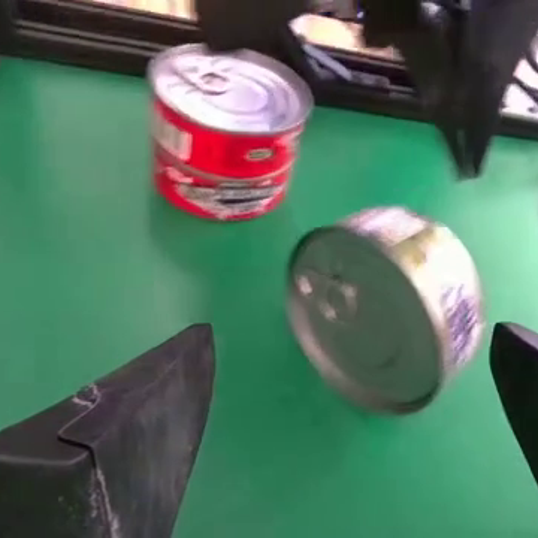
Q: How far away from the viewer does the red can sit? Answer in a sentence.
A: In camera coordinates, the red can has a depth of 23.7 centimetres.
Q: How far left or right should I steer the arm to line up with the red can? Answer in a sentence.
A: Laterally, the red can lies away from the gripper tips by 5.5 centimetres to the left.
Q: The red can relative to the end effector axis, up/down, as seen from the wrist camera? Answer in a sentence.
A: In the gripper's frame, the red can's up/down displacement from the approach line is 3.5 centimetres up.
